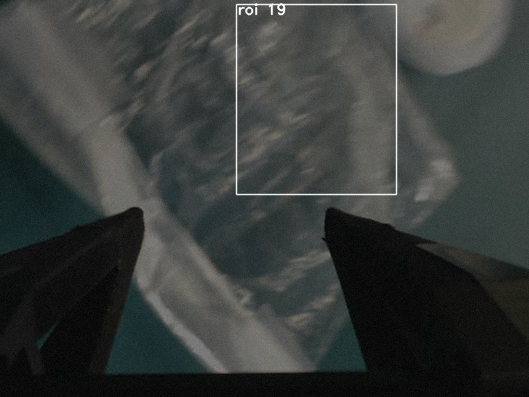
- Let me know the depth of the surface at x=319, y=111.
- 33.2 cm.
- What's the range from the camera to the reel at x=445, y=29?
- 40.6 cm.
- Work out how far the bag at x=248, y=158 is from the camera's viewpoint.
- 29.8 cm.
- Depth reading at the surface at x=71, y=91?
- 24.1 cm.
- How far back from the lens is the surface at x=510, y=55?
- 47.4 cm.
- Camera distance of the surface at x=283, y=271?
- 30.6 cm.
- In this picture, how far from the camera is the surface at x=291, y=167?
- 31.6 cm.
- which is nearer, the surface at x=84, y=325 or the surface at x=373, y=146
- The surface at x=84, y=325.
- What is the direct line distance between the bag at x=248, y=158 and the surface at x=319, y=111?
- 6.4 cm.
